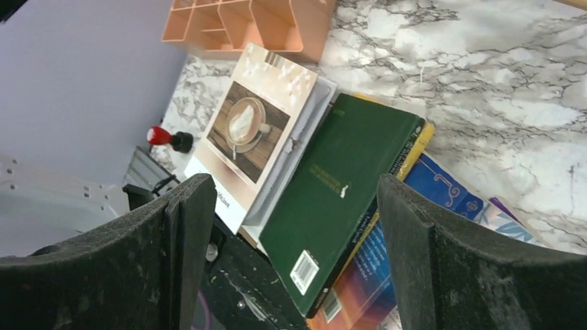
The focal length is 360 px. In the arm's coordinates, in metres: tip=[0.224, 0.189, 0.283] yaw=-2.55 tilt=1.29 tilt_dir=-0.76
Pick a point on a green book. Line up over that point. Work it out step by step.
Green book: pixel (362, 142)
Where the gripper would land: (468, 225)
Error right in the picture ≈ -0.077 m
Error up in the picture ≈ 0.087 m
Picture right, in the arm's axes = (cos(yaw), sin(yaw)) = (cos(-2.55), sin(-2.55)) = (-0.830, -0.558)
Picture up, in the arm's axes = (-sin(yaw), cos(yaw)) = (0.558, -0.830)
Move = error right × picture right + error up × picture up = -0.077 × (-0.830, -0.558) + 0.087 × (0.558, -0.830) = (0.112, -0.029) m
New position = tip + move = (0.224, 0.189) + (0.112, -0.029) = (0.336, 0.160) m
Length of the move = √(0.112² + (-0.029)²) = 0.116 m
Already lined up (within 0.02 m)? 0.116 ≥ 0.02, so no
